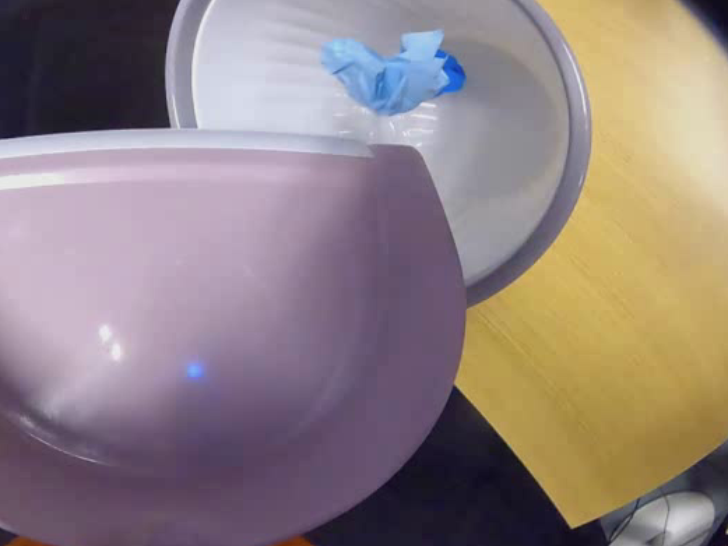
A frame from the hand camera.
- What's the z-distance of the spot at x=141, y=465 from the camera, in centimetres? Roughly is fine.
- The camera is 11 cm from the spot at x=141, y=465.
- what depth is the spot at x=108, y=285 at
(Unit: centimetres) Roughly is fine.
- 12 cm.
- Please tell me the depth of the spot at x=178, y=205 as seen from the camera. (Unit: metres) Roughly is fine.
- Approximately 0.13 m.
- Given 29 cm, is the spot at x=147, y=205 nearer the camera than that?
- Yes.
